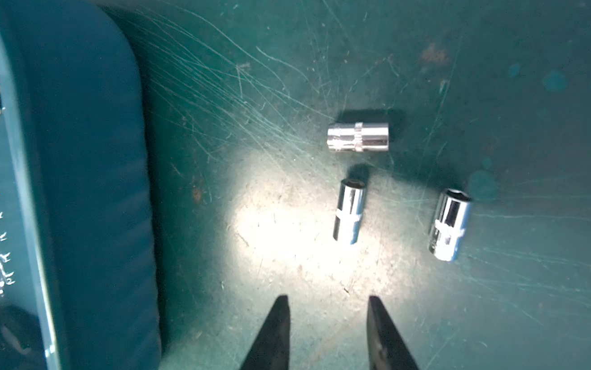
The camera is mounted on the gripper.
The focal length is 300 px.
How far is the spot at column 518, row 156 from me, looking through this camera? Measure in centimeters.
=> 11.5 cm
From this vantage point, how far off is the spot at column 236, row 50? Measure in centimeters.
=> 14.1 cm
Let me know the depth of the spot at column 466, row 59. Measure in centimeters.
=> 11.2 cm
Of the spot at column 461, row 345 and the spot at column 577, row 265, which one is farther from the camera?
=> the spot at column 461, row 345
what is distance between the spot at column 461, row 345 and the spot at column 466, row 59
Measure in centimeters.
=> 12.2 cm
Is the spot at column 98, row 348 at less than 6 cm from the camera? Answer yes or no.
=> no
